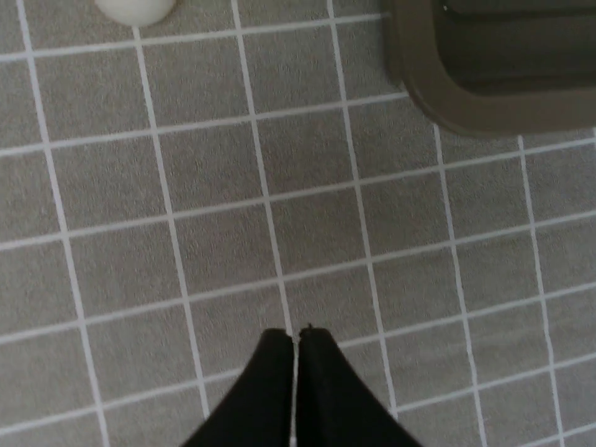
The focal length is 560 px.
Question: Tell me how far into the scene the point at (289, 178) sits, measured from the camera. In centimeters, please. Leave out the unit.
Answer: 27.4

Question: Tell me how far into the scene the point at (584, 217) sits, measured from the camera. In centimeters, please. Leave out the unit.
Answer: 31.6

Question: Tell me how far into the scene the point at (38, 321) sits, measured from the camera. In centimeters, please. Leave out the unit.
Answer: 24.6

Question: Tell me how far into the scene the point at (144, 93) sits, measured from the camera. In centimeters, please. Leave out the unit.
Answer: 25.6

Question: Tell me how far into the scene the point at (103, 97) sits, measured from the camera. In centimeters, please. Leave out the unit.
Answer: 25.2

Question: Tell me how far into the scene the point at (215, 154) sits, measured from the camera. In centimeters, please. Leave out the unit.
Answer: 26.5

